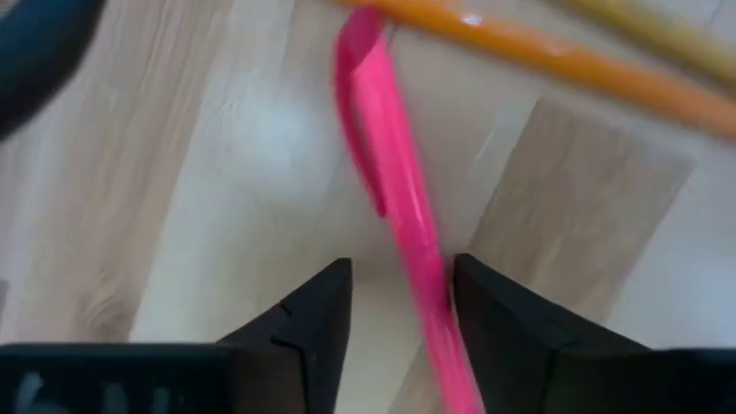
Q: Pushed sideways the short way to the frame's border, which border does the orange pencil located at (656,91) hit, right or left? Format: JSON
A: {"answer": "right"}
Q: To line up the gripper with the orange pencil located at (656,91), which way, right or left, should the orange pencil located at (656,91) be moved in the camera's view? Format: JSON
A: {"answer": "left"}
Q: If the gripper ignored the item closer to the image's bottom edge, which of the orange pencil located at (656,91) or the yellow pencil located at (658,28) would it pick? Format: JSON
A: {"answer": "the yellow pencil"}
